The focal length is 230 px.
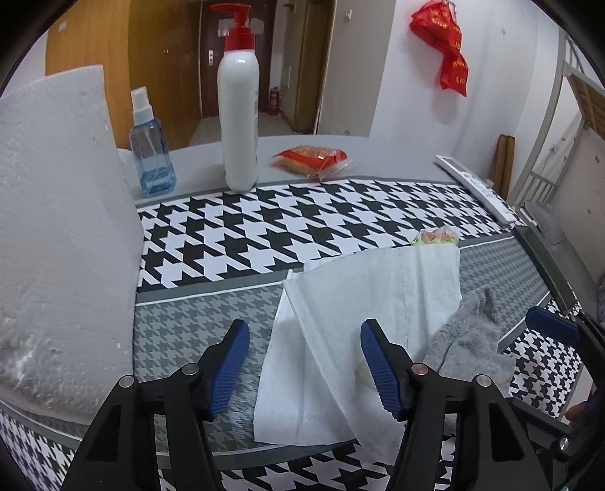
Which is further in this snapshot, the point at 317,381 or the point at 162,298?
the point at 162,298

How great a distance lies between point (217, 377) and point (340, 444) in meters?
0.080

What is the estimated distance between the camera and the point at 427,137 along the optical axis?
1192mm

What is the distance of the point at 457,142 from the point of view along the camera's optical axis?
4.103 feet

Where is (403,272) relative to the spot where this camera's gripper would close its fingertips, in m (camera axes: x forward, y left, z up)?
(0.009, -0.064, 0.028)

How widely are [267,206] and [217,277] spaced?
9.2 cm

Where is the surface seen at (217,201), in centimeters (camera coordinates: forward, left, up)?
(21.8, 8.7, 6.1)

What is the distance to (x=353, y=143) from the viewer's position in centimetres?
35.8

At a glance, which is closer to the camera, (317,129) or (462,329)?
(462,329)

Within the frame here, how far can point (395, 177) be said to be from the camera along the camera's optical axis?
29.1 cm

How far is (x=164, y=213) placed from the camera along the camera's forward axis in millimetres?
202

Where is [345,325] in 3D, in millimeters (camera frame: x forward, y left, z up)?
(116, -21, -32)

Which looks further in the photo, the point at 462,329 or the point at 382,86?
the point at 382,86

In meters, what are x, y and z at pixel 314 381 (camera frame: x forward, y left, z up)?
(0.118, -0.006, -0.066)

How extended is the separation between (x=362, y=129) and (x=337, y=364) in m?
1.412

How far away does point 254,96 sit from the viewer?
0.165 metres

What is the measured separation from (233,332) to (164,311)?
0.235 ft

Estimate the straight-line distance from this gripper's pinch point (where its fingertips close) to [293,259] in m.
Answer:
0.060

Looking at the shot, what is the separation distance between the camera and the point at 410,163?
339 millimetres

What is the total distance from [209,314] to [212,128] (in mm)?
3084

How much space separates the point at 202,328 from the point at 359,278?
10.1cm

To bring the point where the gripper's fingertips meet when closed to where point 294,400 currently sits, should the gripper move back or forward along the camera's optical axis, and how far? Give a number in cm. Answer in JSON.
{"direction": "back", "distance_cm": 2.0}

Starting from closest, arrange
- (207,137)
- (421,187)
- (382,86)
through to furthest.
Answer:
(421,187) → (382,86) → (207,137)

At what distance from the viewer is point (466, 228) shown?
0.236 m

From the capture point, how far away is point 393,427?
0.094m

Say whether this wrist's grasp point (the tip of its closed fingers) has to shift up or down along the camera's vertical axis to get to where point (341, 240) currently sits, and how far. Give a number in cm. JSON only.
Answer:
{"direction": "up", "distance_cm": 5.4}

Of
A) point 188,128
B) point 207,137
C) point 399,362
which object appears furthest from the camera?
point 207,137
